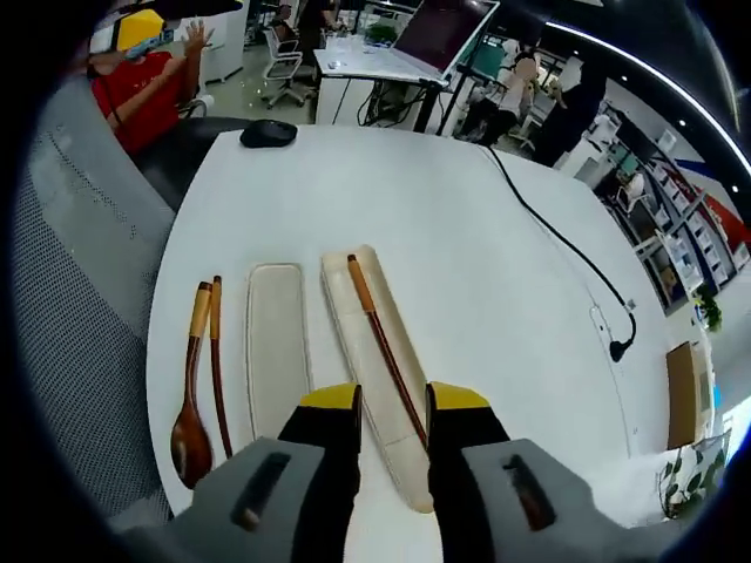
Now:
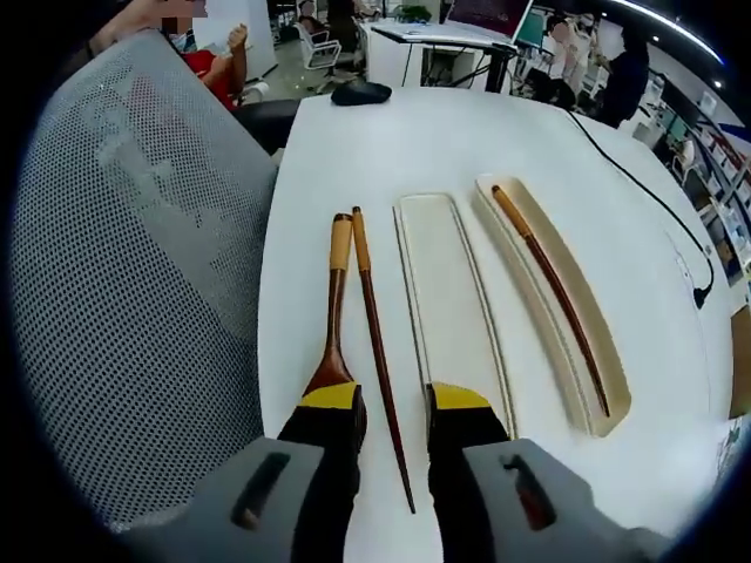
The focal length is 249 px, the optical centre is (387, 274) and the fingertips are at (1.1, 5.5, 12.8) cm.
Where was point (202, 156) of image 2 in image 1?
[94, 213]
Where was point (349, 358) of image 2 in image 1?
[201, 412]
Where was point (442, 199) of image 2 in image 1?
[292, 271]
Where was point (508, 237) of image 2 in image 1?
[336, 316]
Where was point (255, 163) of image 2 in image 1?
[151, 212]
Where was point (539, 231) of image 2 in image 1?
[383, 307]
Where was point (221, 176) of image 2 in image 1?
[112, 231]
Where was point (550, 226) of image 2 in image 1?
[392, 303]
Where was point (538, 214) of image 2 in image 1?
[383, 288]
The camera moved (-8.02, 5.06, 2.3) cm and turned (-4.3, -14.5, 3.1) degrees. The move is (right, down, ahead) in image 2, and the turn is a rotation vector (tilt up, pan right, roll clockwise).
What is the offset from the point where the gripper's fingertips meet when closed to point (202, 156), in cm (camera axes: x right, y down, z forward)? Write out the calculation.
Match in image 1: (94, 213)
Lens distortion: too large to triangulate
Depth ≈ 15.3 cm
Right of the camera ≈ -16.1 cm
Down from the camera ≈ -10.3 cm
From the fingertips = (right, down, depth) − fingertips = (-16.1, -10.3, 15.3) − (1.1, 5.5, 12.8) = (-17.2, -15.8, 2.5) cm
Between the fingers? no
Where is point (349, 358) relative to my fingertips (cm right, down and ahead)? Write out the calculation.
Match in image 1: (201, 412)
Lens distortion: too large to triangulate
Depth ≈ 15.2 cm
Right of the camera ≈ -2.5 cm
Down from the camera ≈ 5.4 cm
From the fingertips = (right, down, depth) − fingertips = (-2.5, 5.4, 15.2) − (1.1, 5.5, 12.8) = (-3.6, -0.1, 2.4) cm
Between the fingers? no
